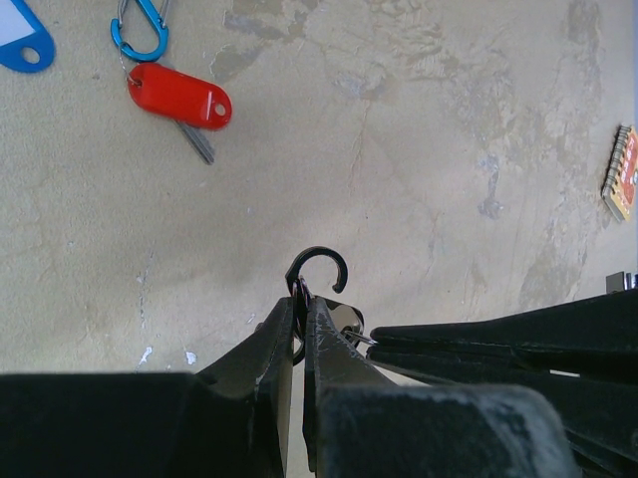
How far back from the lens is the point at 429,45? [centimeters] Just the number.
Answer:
28.0
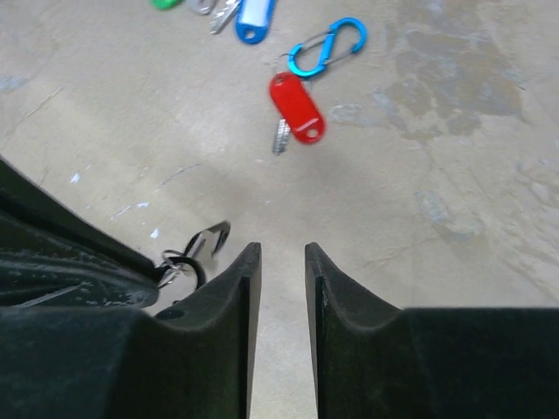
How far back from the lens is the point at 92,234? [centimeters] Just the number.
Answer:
12.3
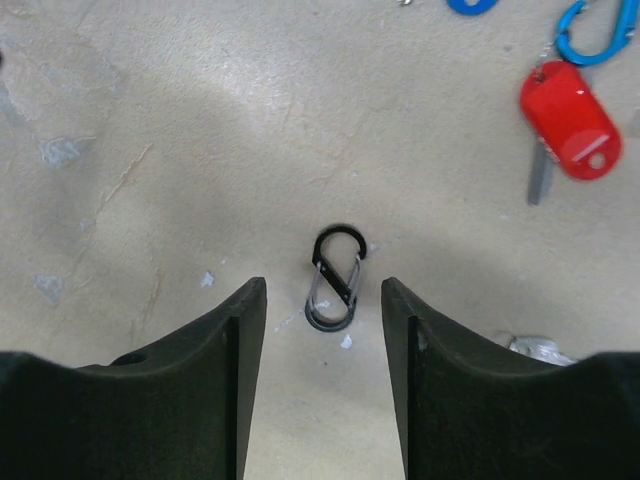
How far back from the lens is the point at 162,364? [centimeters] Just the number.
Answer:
7.0
